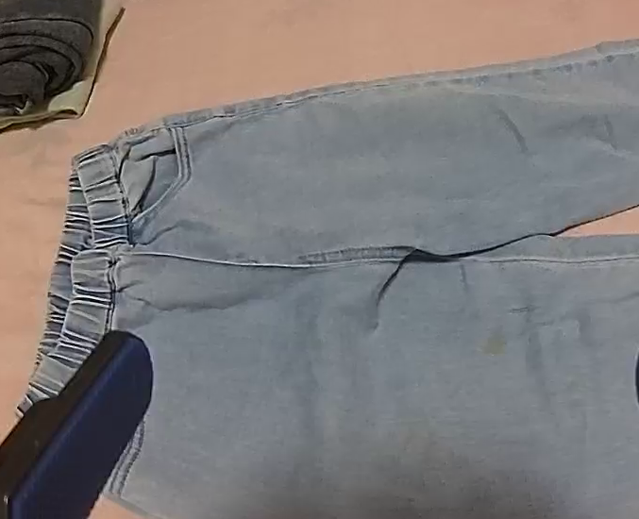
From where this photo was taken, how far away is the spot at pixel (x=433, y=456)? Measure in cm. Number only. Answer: 29.6
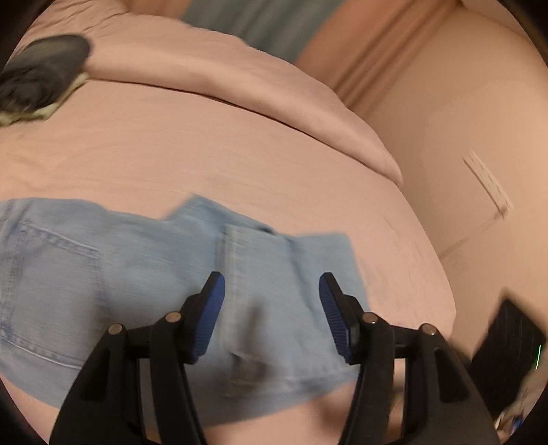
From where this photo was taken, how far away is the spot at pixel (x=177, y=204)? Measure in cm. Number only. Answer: 23.8
